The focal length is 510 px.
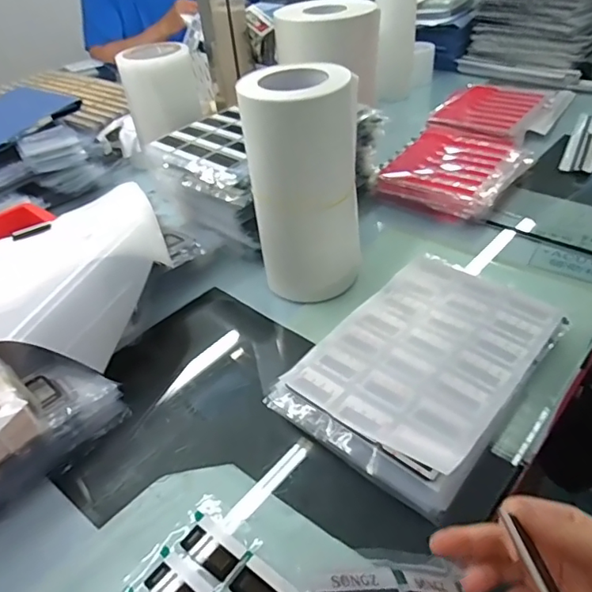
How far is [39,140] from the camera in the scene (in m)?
0.918

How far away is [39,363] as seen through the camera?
25.32 inches

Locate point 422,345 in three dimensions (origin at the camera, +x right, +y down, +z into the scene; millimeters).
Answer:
(142, 55, 571)

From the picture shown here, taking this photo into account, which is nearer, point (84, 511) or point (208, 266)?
point (84, 511)

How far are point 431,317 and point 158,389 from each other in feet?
1.279

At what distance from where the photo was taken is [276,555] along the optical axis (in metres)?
0.443

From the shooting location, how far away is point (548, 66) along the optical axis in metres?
1.279

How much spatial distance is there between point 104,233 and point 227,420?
1.003 feet

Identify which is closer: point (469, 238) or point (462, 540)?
point (462, 540)

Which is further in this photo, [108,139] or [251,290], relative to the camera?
[108,139]

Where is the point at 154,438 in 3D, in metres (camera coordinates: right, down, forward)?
(-0.154, 0.155, 0.555)

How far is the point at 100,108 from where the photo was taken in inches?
44.41

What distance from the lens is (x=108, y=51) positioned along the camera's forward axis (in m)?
1.733

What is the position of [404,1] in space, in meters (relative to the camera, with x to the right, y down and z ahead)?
(0.243, -0.658, 1.139)

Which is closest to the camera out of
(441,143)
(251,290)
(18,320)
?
(18,320)

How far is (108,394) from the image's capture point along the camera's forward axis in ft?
1.809

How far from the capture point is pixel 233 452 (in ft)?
1.722

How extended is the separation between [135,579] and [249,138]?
462 mm

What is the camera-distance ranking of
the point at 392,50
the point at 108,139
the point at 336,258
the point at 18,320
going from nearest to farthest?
the point at 18,320, the point at 336,258, the point at 108,139, the point at 392,50

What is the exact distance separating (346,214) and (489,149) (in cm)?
40.5

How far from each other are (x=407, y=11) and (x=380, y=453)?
41.78 inches

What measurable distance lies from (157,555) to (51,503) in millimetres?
136

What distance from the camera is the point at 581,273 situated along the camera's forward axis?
701mm
